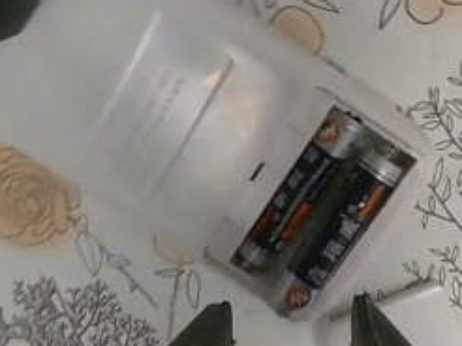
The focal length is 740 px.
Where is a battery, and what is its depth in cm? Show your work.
Location: (340, 132)
Endpoints: (246, 270), (352, 117)
Size in pixels = √((352 − 246)² + (270 − 117)²) = 186 px
Real size ≈ 4.4 cm
Depth = focal length × real size ÷ size in pixels = 740 × 4.4 ÷ 186 = 17.5 cm
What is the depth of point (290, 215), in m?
0.169
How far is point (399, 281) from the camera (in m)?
0.188
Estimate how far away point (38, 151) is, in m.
0.165
